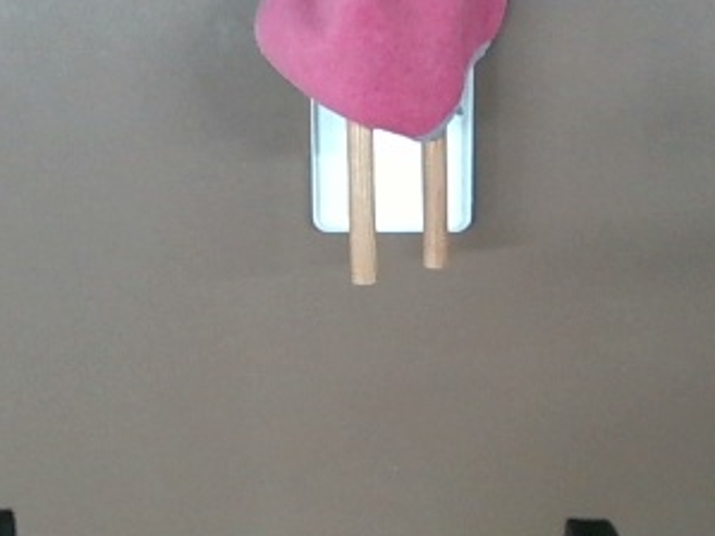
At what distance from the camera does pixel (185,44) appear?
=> Approximately 60.5 cm
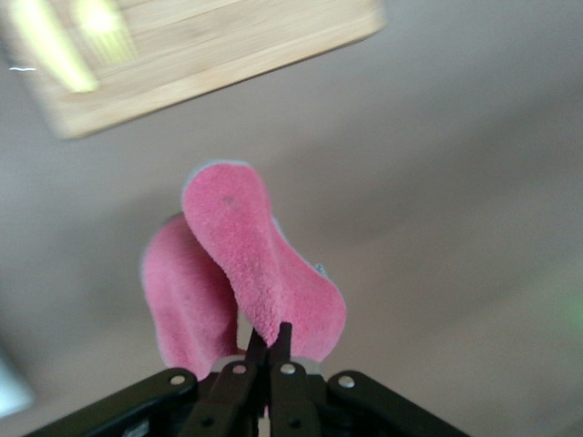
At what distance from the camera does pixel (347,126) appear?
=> Approximately 39.5 cm
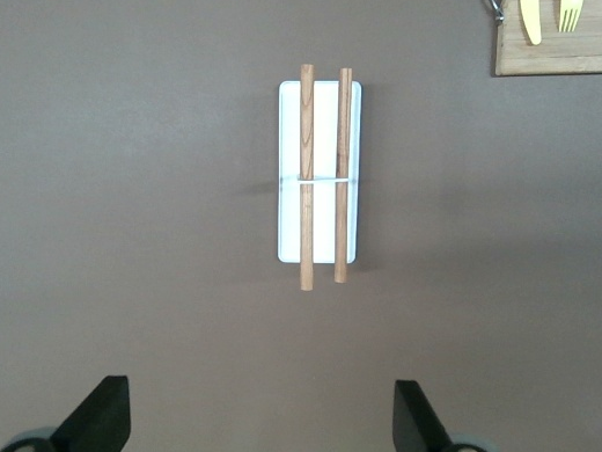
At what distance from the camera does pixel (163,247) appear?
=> Approximately 62.7 cm
